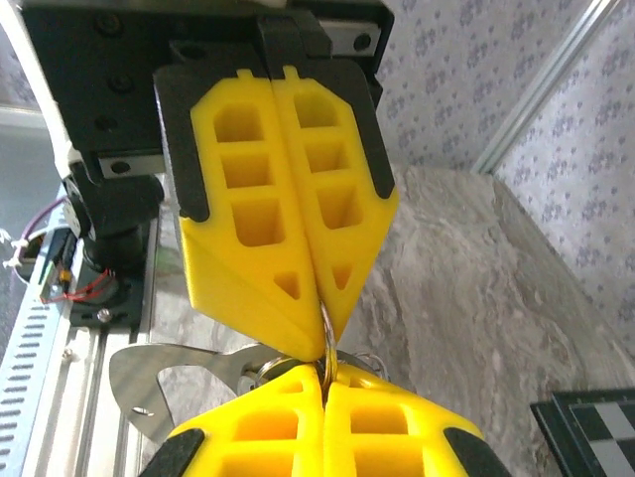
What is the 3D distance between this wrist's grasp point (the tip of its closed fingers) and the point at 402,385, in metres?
0.416

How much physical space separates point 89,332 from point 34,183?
9.91 inches

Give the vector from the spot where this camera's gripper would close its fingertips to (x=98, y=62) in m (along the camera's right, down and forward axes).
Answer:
(-0.056, -0.079, 0.002)

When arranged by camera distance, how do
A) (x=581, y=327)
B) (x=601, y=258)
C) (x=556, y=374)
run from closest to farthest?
(x=556, y=374), (x=581, y=327), (x=601, y=258)

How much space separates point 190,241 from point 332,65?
2.29 inches

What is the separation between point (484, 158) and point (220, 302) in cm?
96.3

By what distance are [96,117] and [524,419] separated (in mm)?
559

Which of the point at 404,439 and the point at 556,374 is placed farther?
the point at 556,374

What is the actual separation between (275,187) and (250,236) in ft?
0.042

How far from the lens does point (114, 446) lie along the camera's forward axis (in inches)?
13.80

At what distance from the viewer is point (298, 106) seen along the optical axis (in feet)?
0.310

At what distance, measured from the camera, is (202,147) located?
0.268 feet

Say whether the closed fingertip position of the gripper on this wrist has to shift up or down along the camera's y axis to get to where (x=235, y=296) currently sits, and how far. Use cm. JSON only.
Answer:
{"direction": "up", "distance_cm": 2.3}

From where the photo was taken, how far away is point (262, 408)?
0.072 metres

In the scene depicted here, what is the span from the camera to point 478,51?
0.720m

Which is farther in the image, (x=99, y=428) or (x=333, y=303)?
(x=99, y=428)

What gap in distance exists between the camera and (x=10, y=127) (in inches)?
22.86

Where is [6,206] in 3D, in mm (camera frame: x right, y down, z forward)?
(-397, -42, 487)

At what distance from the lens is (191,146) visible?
0.267 feet

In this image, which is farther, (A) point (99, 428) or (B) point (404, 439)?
(A) point (99, 428)

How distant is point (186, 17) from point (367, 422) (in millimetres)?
100

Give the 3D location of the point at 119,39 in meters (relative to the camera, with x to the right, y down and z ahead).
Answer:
(-0.048, -0.048, 0.093)

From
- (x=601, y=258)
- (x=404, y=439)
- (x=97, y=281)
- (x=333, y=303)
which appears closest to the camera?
(x=404, y=439)

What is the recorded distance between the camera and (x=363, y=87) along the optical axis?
10.0cm

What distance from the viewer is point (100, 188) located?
36.7 cm

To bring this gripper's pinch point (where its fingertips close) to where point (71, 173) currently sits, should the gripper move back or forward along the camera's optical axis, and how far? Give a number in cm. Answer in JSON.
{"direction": "forward", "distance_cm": 26.4}

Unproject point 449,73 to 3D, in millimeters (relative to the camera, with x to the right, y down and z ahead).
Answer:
(252, -319, 741)
